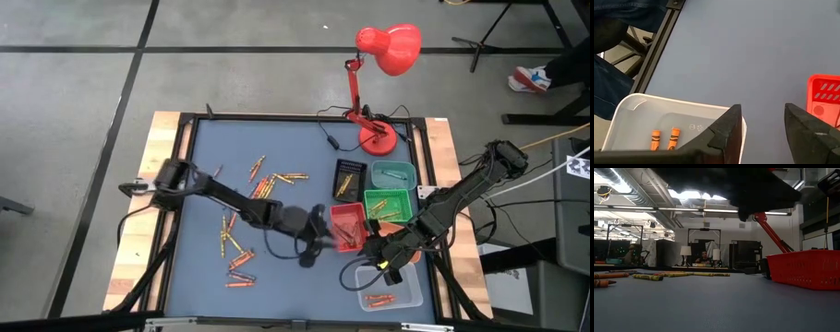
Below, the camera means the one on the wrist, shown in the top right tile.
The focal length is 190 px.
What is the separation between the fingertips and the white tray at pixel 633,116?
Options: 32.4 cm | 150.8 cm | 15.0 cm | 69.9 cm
15.0 cm

